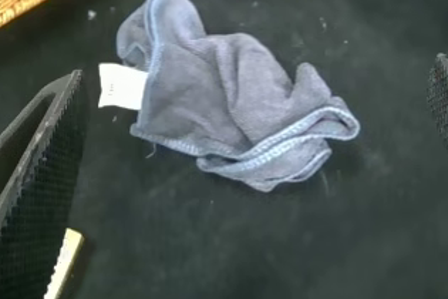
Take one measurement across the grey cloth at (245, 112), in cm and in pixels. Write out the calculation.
Real size ≈ 15.7 cm
Edge pixels: (116, 42), (327, 157)
Size in the image = √((327 − 116)² + (157 − 42)²) = 240 px
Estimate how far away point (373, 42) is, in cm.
36.8
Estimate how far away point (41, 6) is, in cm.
32.2
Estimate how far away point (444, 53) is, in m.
0.38
